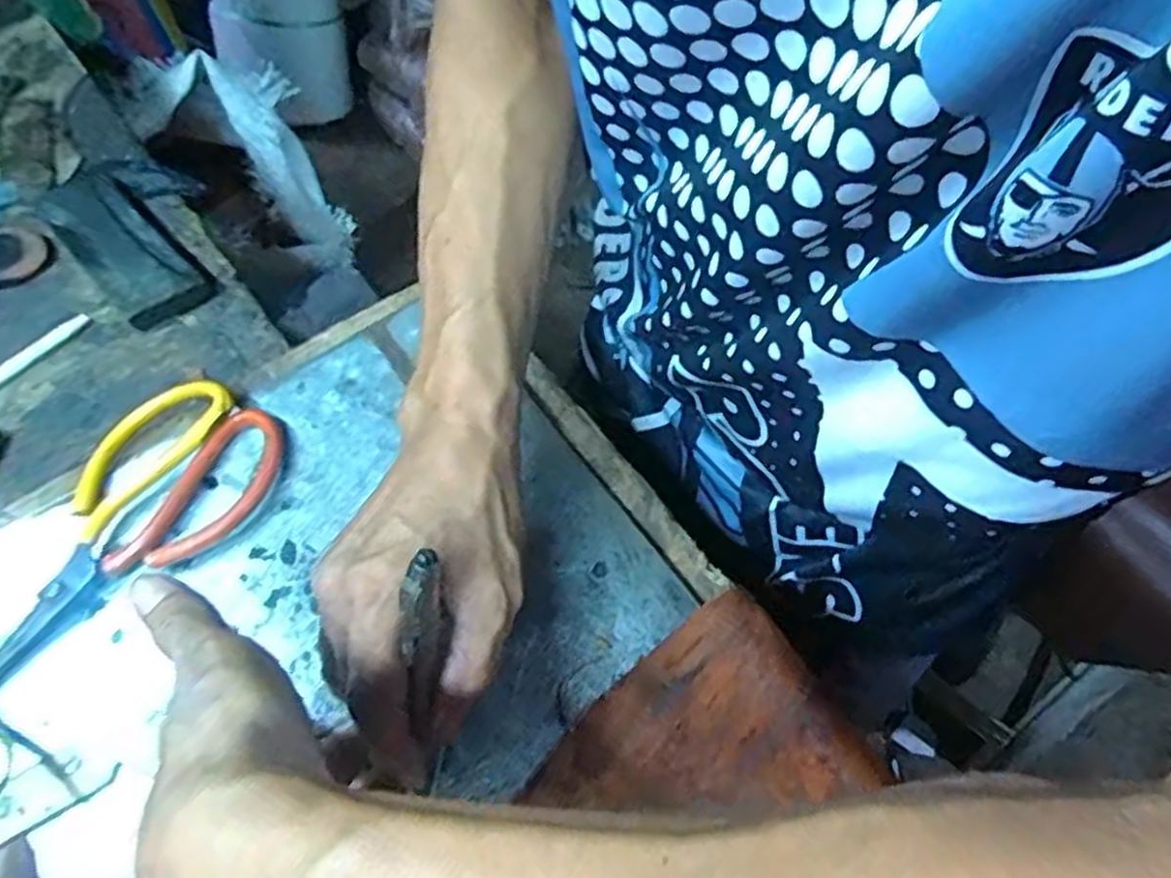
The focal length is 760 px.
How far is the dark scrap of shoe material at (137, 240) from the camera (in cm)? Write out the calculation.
Edges: (58, 185), (183, 314)
Actual span ≈ 12.5 cm
Span in the image = √((183 − 58)² + (314 − 185)²) = 180 px
Distance = focal length × actual span / span in the image = 760 × 12.5 / 180 = 52.8 cm
